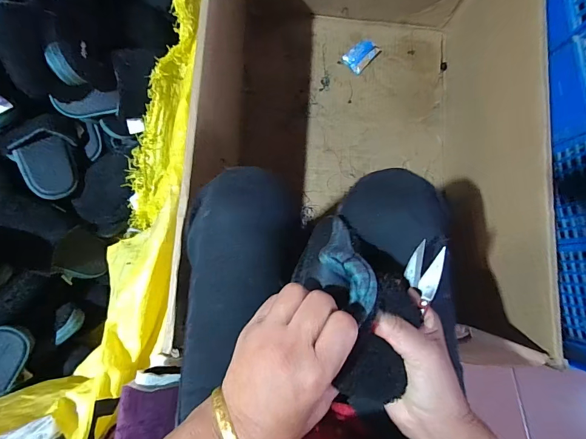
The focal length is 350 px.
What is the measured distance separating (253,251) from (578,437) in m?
1.849

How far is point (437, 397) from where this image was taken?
0.253 m

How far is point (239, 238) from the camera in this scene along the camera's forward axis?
1.116 feet

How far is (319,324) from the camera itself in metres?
0.231

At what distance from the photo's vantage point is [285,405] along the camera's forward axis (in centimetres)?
22.2

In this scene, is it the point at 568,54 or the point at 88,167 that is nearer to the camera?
the point at 568,54

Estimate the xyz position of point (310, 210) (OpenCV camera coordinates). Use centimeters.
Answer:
(3.7, -1.9, 75.1)

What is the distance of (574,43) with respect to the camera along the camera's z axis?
504mm

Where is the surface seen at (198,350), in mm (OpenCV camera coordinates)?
(-93, 129, 343)

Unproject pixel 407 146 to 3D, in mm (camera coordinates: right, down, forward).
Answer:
(256, -163, 777)

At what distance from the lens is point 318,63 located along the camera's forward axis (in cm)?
79.0

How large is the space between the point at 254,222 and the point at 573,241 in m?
0.510

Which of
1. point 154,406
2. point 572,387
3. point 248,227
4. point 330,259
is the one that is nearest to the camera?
point 330,259

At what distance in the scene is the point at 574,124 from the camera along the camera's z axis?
516 mm

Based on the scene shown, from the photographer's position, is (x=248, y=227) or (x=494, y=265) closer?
(x=248, y=227)

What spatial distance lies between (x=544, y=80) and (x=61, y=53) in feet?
2.222

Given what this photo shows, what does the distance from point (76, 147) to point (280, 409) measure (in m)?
0.606

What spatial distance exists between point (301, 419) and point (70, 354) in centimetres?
59.9

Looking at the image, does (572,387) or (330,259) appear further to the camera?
(572,387)

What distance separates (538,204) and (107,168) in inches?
27.65

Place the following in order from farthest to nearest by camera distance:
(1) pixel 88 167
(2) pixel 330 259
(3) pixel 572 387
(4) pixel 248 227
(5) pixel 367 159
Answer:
1. (3) pixel 572 387
2. (5) pixel 367 159
3. (1) pixel 88 167
4. (4) pixel 248 227
5. (2) pixel 330 259

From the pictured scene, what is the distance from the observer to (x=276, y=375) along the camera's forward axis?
223mm

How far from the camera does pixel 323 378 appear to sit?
0.219 metres
